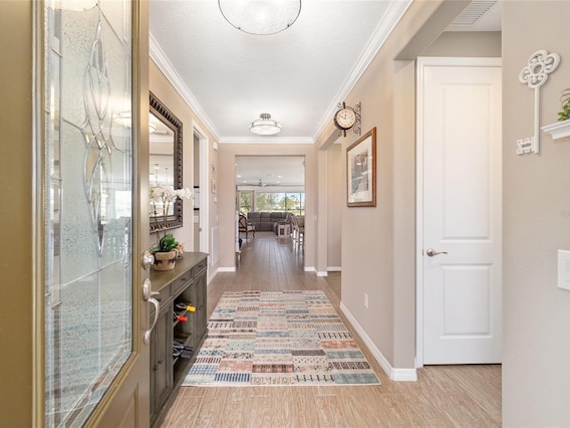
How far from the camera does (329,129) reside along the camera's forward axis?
3.92m

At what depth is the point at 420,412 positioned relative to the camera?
1.71 m

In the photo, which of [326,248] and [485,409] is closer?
[485,409]

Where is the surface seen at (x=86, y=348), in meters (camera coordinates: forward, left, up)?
(0.66, 0.48, -0.32)

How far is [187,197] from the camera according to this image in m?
2.20

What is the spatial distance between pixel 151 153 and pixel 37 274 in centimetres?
224

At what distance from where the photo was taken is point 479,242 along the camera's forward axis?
2130 mm

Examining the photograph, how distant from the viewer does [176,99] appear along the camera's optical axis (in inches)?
113

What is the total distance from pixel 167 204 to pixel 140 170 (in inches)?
75.7

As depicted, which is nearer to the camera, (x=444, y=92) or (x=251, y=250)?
(x=444, y=92)

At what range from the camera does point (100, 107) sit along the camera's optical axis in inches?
28.2

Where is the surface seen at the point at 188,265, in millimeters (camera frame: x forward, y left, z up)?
(1987, 699, -370)

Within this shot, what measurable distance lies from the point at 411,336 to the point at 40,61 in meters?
2.30

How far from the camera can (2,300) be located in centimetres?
39

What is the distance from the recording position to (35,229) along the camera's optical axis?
445mm

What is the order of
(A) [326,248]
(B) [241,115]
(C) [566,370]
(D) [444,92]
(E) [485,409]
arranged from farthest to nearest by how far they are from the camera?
(A) [326,248] > (B) [241,115] > (D) [444,92] > (E) [485,409] > (C) [566,370]

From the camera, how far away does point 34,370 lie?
45 cm

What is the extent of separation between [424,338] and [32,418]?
233cm

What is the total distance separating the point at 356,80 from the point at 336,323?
95.4 inches

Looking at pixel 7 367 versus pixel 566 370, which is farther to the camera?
pixel 566 370

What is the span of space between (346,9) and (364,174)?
1.23 meters

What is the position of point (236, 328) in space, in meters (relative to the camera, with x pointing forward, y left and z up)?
(2.80, 0.49, -1.14)

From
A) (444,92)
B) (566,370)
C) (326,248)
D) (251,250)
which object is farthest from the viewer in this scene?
(251,250)
